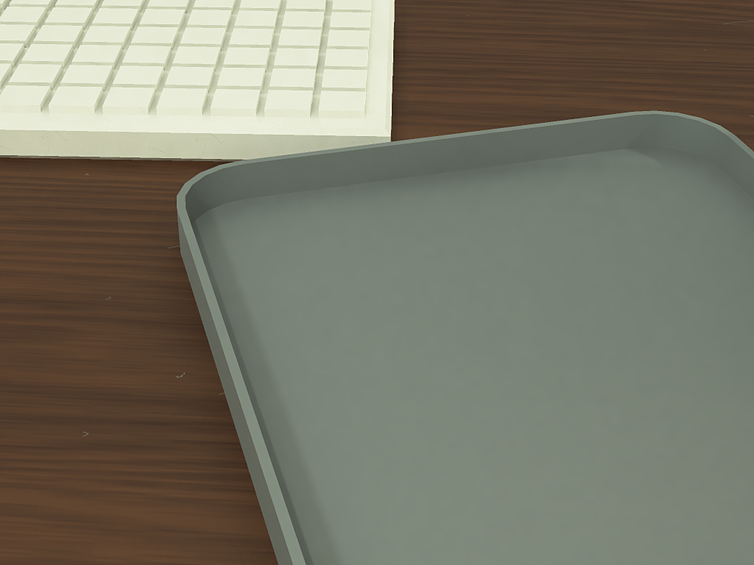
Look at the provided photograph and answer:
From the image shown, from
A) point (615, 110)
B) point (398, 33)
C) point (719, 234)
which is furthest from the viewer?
point (398, 33)

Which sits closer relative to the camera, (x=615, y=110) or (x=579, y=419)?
(x=579, y=419)

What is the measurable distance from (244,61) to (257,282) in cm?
13.2

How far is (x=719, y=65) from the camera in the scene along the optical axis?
1.782 feet

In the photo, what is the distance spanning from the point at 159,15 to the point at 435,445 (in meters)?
0.272

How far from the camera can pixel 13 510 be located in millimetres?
319

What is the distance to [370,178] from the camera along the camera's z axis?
450 millimetres

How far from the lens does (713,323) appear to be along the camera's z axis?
38.2cm

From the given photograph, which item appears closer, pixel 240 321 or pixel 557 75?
pixel 240 321

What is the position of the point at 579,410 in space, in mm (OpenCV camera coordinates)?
(53, 33, 348)

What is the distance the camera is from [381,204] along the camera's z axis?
1.436 feet

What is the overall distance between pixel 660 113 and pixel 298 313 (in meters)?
0.163

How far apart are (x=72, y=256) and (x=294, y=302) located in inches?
3.03

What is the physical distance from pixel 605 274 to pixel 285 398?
0.112m

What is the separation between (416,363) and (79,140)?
167 millimetres

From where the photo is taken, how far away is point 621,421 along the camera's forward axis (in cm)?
34.4

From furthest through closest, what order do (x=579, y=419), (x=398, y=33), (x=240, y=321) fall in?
(x=398, y=33), (x=240, y=321), (x=579, y=419)

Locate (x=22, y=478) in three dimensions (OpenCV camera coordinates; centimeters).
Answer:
(-8.8, 4.9, 32.8)

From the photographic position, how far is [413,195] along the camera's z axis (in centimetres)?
44.3

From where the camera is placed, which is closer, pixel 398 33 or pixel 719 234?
pixel 719 234

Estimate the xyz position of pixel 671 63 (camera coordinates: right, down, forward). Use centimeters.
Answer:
(12.1, -9.0, 54.4)

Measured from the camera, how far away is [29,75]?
0.488 m

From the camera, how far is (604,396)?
353 millimetres
